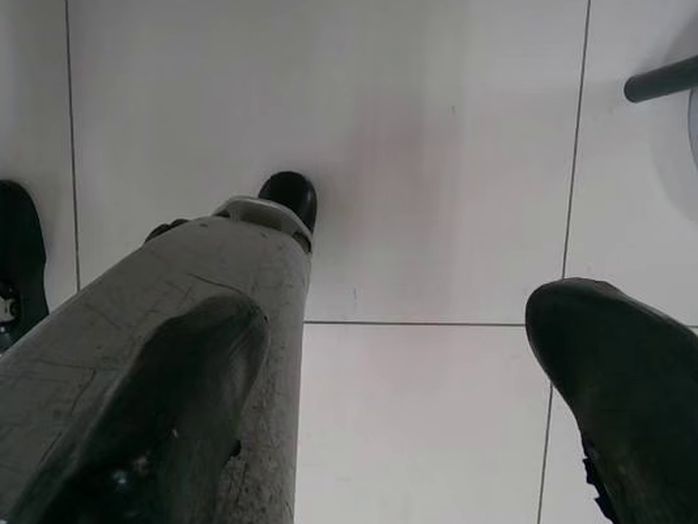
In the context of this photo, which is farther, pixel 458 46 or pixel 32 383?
pixel 458 46

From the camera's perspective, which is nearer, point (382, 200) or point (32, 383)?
point (32, 383)

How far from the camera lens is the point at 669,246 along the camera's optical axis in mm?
605

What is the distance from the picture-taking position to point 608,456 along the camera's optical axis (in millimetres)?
76

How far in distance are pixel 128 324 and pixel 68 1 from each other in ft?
1.86

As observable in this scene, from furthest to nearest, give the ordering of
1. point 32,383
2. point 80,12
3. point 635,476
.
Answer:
point 80,12 → point 32,383 → point 635,476

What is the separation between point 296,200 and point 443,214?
16.7 centimetres

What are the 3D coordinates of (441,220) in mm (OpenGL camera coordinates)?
(103, 47, -592)

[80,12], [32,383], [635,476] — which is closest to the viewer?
[635,476]

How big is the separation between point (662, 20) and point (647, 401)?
0.65 metres

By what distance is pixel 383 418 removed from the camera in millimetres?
640

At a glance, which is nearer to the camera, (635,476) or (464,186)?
(635,476)

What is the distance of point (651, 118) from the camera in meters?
0.59

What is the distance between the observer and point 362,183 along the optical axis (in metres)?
0.58

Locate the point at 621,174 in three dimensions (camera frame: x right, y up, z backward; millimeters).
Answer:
(309, 99, -594)

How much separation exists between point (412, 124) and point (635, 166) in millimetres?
260

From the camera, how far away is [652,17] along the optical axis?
568 mm

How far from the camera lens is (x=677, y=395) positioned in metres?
0.07

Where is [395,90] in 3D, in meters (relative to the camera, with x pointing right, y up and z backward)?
(0.050, 0.184, -0.566)

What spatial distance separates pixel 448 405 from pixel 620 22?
1.554ft

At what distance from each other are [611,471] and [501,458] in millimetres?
633

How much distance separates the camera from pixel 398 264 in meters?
0.60

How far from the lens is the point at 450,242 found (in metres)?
0.60
